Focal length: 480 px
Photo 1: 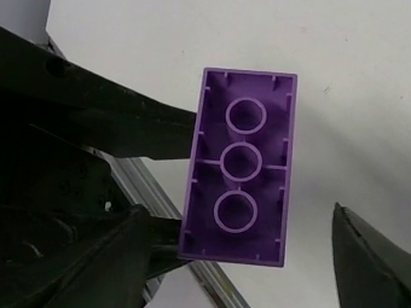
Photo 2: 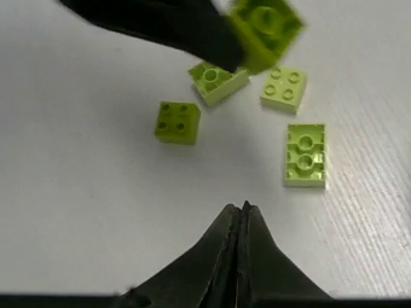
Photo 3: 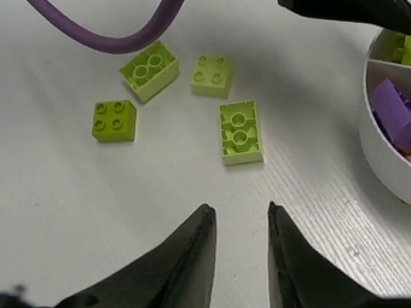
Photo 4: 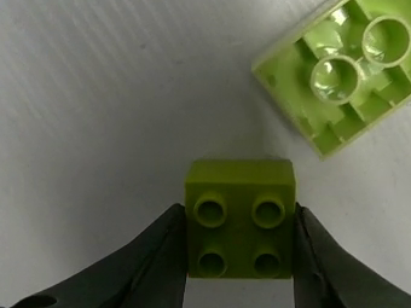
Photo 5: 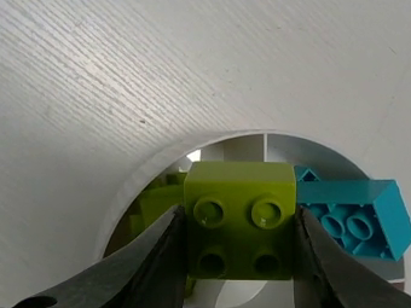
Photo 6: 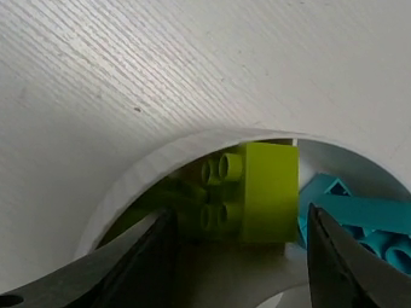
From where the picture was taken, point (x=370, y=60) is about 0.26 meters away.
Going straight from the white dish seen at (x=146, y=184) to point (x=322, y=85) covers 0.14 meters.
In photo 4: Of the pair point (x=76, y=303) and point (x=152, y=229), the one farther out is point (x=152, y=229).
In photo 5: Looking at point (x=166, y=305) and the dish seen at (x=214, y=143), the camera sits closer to point (x=166, y=305).
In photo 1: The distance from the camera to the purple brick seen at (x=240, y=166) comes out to 0.15 meters.
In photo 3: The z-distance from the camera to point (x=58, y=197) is 0.43 meters.
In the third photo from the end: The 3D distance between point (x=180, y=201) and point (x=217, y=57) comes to 0.05 meters.
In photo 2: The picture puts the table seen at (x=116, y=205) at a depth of 0.42 meters.
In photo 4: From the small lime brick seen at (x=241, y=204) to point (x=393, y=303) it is 0.06 meters.
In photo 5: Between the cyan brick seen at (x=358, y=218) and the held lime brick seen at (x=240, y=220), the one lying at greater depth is the cyan brick.
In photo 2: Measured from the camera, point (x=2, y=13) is 0.52 meters away.
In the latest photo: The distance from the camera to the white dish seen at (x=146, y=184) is 0.15 meters.
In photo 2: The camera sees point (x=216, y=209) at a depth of 0.39 meters.
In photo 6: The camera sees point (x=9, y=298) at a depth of 0.08 meters.
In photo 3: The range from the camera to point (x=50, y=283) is 0.40 meters.
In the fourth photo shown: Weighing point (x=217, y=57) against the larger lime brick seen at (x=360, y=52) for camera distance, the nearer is the larger lime brick seen at (x=360, y=52).
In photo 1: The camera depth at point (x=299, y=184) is 0.36 meters.
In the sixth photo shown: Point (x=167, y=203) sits 0.17 meters from the camera.
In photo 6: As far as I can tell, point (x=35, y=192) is 0.24 meters from the camera.
